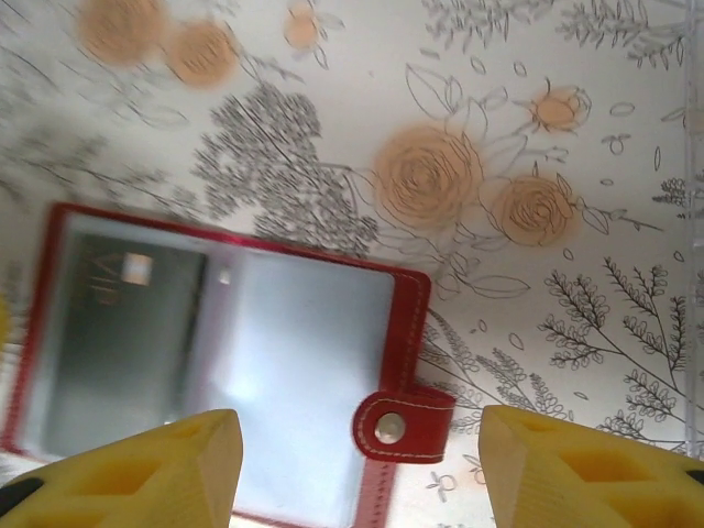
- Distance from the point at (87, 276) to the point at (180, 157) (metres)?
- 0.063 m
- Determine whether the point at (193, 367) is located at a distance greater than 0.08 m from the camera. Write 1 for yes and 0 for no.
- 1
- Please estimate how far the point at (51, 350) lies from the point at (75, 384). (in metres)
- 0.018 m
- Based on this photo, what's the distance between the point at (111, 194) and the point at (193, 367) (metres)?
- 0.080 m
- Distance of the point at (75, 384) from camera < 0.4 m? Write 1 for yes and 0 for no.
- 1
